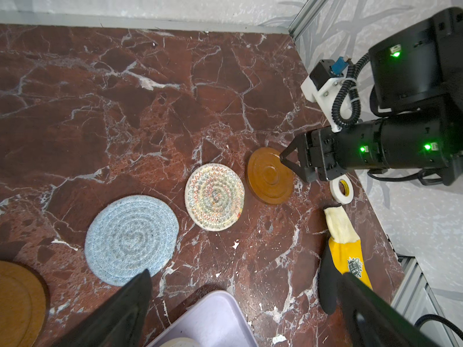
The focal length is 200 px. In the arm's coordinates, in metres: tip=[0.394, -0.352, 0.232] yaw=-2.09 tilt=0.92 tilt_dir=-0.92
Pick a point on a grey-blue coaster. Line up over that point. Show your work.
Grey-blue coaster: at (131, 238)
Where the gripper would land: (171, 263)
Gap right in the picture ≈ -0.054 m
Gap up in the picture ≈ 0.030 m
Picture right, in the arm's axes = (cos(yaw), sin(yaw)) = (cos(-2.09), sin(-2.09)) = (-0.496, -0.868)
Picture up, in the arm's axes = (-sin(yaw), cos(yaw)) = (0.868, -0.496)
Move = gap right × picture right + gap up × picture up = -0.054 × (-0.496, -0.868) + 0.030 × (0.868, -0.496) = (0.053, 0.032) m
New position = tip + move = (0.394, -0.352) + (0.053, 0.032) = (0.447, -0.320) m
Distance to move = √(0.053² + 0.032²) = 0.062 m
Already lined up (within 0.02 m)? 0.062 ≥ 0.02, so no
